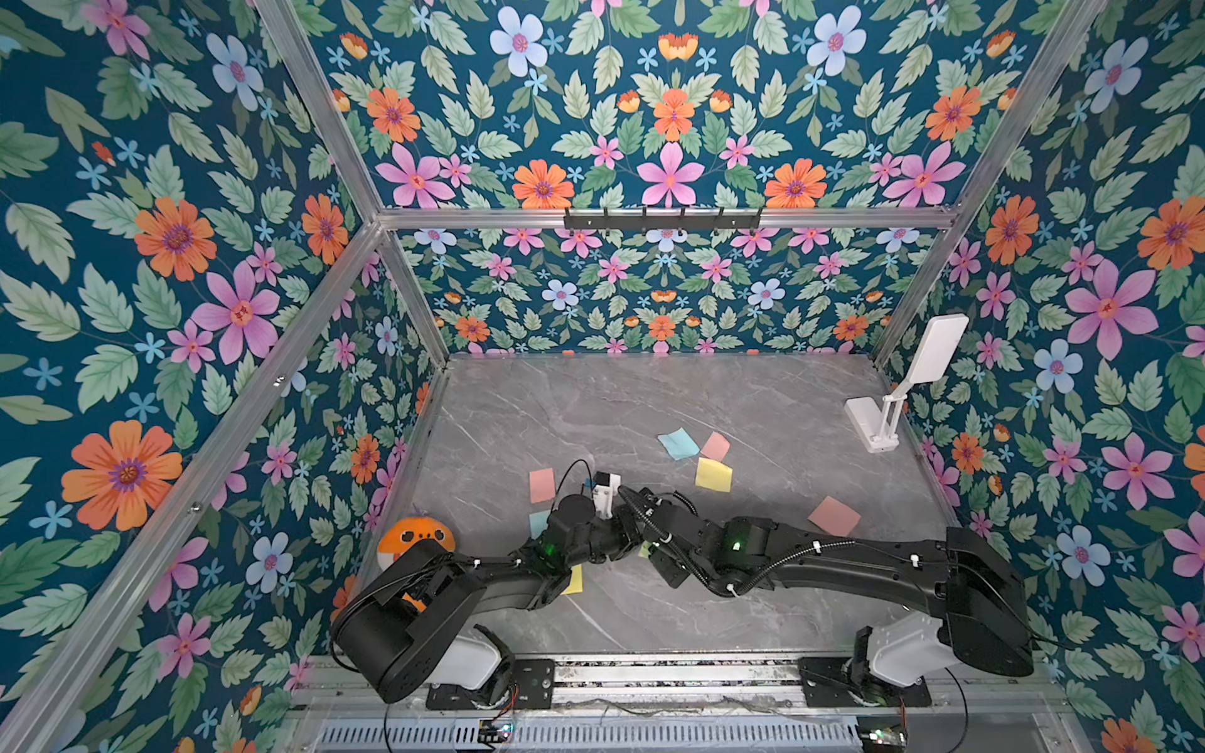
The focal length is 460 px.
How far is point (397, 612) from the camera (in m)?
0.459
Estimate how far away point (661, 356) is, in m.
1.244
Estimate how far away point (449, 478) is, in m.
1.003
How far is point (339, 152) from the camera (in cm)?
83.1
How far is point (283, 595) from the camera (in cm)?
73.5
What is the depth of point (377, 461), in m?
0.992
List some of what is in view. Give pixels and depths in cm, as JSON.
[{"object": "white phone stand", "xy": [941, 334], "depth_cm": 81.6}, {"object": "black hook rail", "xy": [607, 221], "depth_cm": 93.6}]
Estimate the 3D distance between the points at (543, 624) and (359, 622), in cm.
43.0
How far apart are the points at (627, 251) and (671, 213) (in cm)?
13.5
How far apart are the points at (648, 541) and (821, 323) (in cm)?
84.0
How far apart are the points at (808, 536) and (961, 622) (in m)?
0.157
